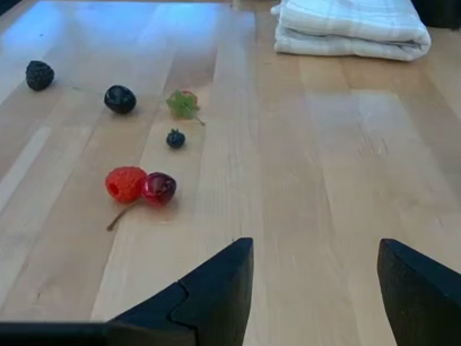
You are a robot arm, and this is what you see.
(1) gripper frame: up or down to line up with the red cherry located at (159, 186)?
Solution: down
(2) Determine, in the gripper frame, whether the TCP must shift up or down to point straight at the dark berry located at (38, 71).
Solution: up
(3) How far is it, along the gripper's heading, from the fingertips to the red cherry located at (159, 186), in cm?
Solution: 12.8
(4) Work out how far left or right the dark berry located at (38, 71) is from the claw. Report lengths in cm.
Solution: 24.0 left
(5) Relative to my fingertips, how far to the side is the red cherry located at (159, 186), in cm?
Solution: 9.2 left
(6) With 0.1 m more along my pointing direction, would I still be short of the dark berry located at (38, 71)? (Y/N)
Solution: Y
